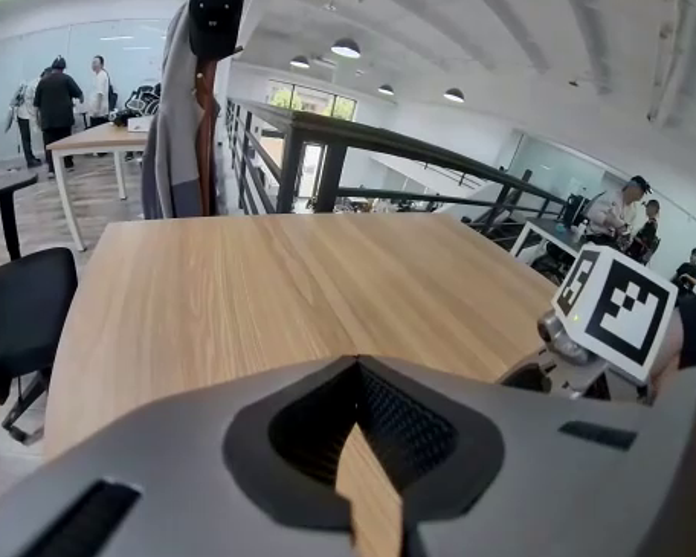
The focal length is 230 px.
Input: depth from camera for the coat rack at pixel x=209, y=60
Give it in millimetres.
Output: 433
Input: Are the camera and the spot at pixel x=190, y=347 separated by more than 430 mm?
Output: no
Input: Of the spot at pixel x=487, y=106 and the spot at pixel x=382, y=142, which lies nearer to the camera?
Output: spot at pixel x=382, y=142
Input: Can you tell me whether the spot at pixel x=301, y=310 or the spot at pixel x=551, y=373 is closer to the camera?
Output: spot at pixel x=551, y=373
